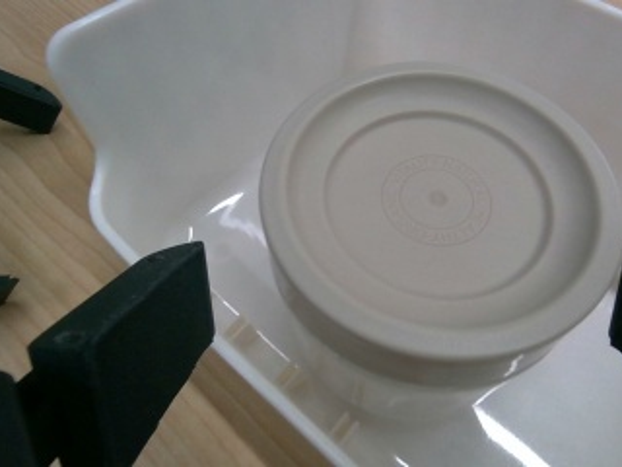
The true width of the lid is 0.08 m.
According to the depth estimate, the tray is 0.15 m from the camera.
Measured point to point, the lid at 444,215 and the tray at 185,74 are 0.11 m apart.
